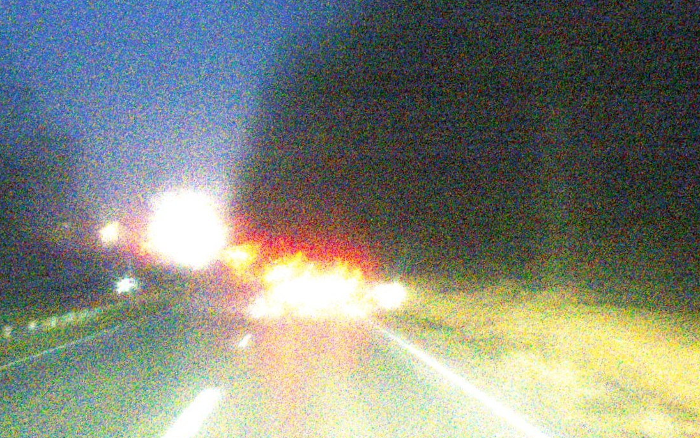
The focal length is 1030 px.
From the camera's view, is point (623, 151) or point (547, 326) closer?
point (547, 326)

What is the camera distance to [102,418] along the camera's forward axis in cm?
1091

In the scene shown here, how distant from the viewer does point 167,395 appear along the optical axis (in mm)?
12663

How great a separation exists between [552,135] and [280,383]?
40.7ft

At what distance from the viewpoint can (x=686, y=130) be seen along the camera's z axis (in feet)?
60.8

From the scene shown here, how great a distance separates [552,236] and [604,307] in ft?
17.7

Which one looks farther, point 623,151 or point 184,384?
point 623,151

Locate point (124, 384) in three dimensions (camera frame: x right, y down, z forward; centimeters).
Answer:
(-310, 217, 1415)

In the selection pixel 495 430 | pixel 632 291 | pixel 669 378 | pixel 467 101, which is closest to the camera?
pixel 495 430

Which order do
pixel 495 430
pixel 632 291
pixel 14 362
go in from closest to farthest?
pixel 495 430 → pixel 14 362 → pixel 632 291

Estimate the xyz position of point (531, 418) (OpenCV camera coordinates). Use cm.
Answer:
(194, 202, 1089)

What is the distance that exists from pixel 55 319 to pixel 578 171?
1278cm

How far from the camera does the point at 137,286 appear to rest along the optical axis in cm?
3488

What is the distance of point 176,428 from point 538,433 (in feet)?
11.6

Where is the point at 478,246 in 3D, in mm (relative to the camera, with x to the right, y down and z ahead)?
(5411, 1110, 43580)

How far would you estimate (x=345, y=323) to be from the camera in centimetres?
2929

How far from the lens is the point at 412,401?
12.2m

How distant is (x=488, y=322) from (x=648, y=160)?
4877mm

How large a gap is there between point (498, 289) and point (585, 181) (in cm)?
929

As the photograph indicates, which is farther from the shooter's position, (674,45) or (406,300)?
(406,300)

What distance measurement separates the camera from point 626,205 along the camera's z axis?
2176 centimetres

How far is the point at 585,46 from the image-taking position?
23.9 m

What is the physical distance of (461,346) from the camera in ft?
61.1
